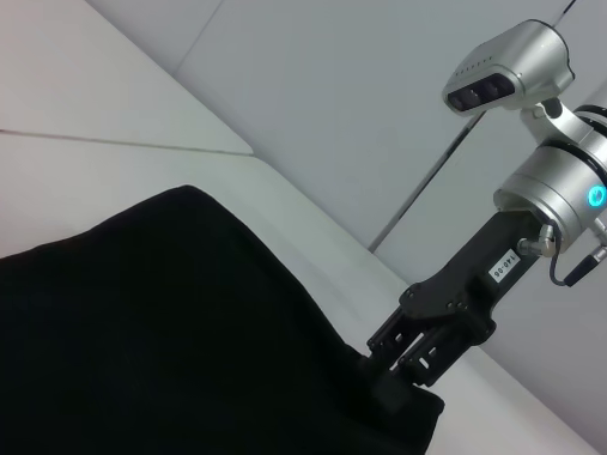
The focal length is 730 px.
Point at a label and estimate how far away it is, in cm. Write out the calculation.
Position in the image: (509, 260)
Opposite edges: (494, 277), (515, 254)
Size in pixels = sqrt((515 - 494)^2 + (277 - 254)^2) = 31 px
True size: about 2.1 cm
Depth = focal length * true size / size in pixels = 730 * 2.1 / 31 = 49.5 cm
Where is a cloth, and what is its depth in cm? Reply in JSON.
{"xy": [152, 332], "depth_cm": 42.9}
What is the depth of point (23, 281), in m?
0.39
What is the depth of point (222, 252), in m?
0.51
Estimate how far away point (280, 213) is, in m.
0.83
